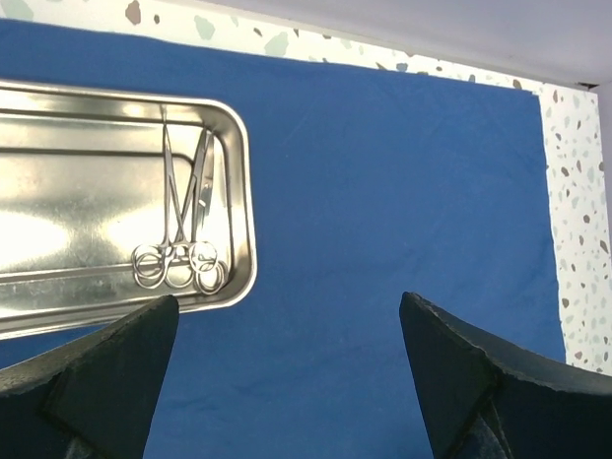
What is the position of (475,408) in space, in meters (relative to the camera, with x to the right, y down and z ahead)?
(0.038, 0.040, 0.084)

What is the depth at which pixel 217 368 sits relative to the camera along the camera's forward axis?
1.072 ft

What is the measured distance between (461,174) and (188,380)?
1.265 ft

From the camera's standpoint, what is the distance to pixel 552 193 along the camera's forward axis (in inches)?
22.58

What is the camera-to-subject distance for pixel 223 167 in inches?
13.46

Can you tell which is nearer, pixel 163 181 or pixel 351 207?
pixel 163 181

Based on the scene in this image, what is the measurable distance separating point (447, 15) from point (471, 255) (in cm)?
28.0

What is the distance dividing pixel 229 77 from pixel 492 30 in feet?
1.079

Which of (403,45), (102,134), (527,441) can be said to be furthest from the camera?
(403,45)

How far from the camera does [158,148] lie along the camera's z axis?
0.320 m

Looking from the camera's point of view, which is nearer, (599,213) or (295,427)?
(295,427)

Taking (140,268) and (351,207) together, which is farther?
(351,207)

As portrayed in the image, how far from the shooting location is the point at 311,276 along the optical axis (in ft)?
1.229

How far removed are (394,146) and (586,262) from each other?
424 millimetres

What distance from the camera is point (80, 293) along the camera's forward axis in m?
0.287

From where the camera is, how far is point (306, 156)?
1.248 feet

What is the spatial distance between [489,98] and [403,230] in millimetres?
239

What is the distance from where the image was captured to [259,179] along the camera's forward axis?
357mm

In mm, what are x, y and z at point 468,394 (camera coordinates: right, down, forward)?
(38, 38, 87)

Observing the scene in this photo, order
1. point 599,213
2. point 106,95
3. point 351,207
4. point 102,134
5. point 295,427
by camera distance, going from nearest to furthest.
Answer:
point 106,95 < point 102,134 < point 295,427 < point 351,207 < point 599,213

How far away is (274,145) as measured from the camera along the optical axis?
14.41 inches

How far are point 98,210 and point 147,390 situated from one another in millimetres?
221

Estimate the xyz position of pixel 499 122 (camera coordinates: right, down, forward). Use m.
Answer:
(0.263, -0.145, 0.517)
